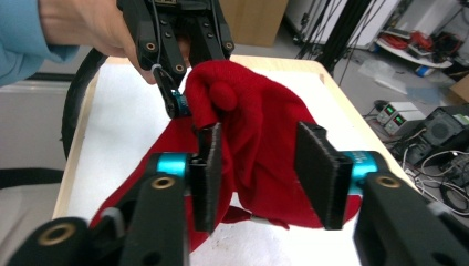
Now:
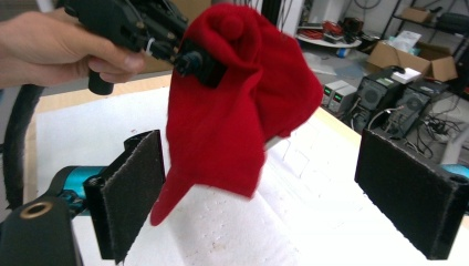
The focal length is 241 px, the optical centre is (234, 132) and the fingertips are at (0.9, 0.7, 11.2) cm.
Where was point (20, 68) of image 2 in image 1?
[89, 35]
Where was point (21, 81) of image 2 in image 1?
[89, 44]
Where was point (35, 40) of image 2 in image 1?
[96, 19]
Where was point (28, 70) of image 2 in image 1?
[93, 38]
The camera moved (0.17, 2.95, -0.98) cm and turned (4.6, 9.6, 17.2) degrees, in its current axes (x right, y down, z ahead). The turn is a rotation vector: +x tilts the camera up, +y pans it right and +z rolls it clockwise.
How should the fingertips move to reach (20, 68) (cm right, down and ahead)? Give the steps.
Match in image 1: (89, 35)
Lens distortion: small
With the camera's turn undone = (89, 35) rotated by (-4.6, -9.6, -17.2) degrees = (9, 103)
Disparity in y = 103 - 68 = 35 px
Pixels from centre = 103 - 132 = -29 px
Depth = (focal length × move down - pixels from centre × move ahead) / disparity = (241 × 2.95 - (-29) × (-0.98)) / 35 = (710.95 - 28.42) / 35 = 682.53 / 35 = 19.5 cm
Right of the camera ≈ -17.5 cm
Down from the camera ≈ -5.3 cm
Offset = (right, down, depth) - fingertips = (-17.5, -5.3, 19.5) - (0.9, 0.7, 11.2) = (-18.4, -6.0, 8.3) cm
Between the fingers? no
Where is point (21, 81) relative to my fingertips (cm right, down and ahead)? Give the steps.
Match in image 1: (89, 44)
Lens distortion: small
With the camera's turn undone = (89, 44) rotated by (-4.6, -9.6, -17.2) degrees = (11, 113)
Disparity in y = 113 - 81 = 32 px
Pixels from centre = 113 - 132 = -19 px
Depth = (focal length × move down - pixels from centre × move ahead) / disparity = (241 × 2.95 - (-19) × (-0.98)) / 32 = (710.95 - 18.62) / 32 = 692.33 / 32 = 21.6 cm
Right of the camera = (x - centre x) × depth / focal length = (21 - 234) × 21.6 / 241 = -19.1 cm
Down from the camera = (y - centre y) × depth / focal length = (81 - 132) × 21.6 / 241 = -4.6 cm
Offset = (right, down, depth) - fingertips = (-19.1, -4.6, 21.6) - (0.9, 0.7, 11.2) = (-20.0, -5.3, 10.4) cm
Between the fingers? no
